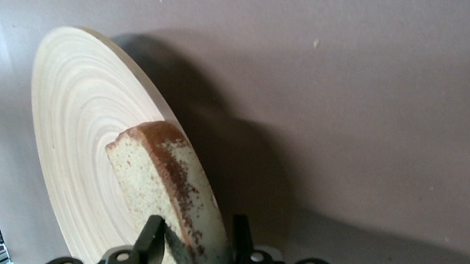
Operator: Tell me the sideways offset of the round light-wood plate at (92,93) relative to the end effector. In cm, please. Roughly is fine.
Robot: 10cm left.
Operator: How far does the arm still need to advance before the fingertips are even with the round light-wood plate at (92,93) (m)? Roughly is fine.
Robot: About 0.11m.
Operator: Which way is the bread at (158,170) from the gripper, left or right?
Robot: Left.
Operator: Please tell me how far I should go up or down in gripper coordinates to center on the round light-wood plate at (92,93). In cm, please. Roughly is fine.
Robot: 7cm up.
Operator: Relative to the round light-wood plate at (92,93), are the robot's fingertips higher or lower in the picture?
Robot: Lower.
